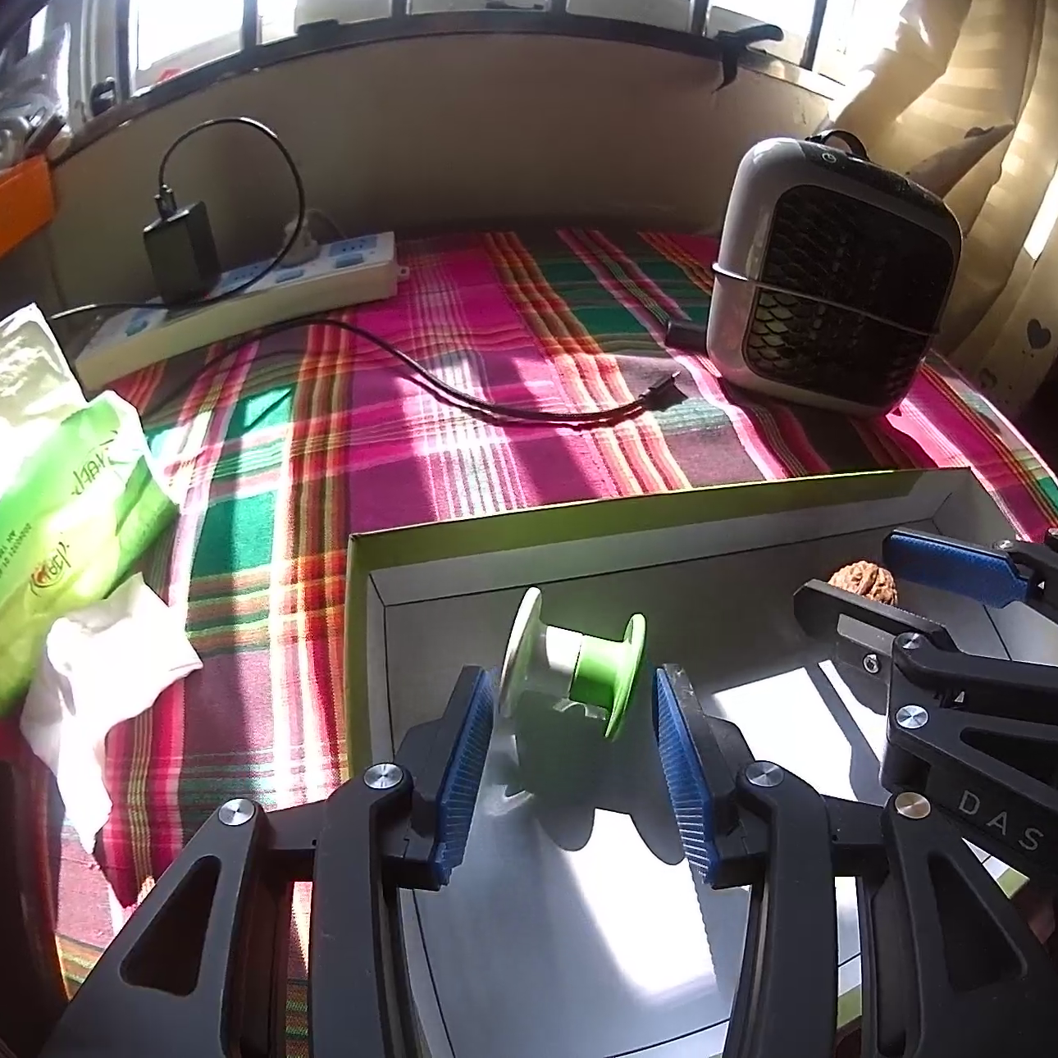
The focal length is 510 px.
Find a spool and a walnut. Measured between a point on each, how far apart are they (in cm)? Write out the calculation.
Spool: pixel (545, 659), depth: about 11.3 cm
Walnut: pixel (864, 578), depth: about 14.5 cm
Offset in the image plane: about 10.3 cm
Depth offset = 14.5 - 11.3 = 3.2 cm
Distance = sqrt(offset in the image plane^2 + depth offset^2) = sqrt(10.3^2 + 3.2^2) = 10.8 cm
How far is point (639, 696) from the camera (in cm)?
14.0
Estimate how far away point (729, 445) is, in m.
0.21
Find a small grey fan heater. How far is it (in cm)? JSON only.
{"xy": [837, 263], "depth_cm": 17.1}
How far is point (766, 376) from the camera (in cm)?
21.8
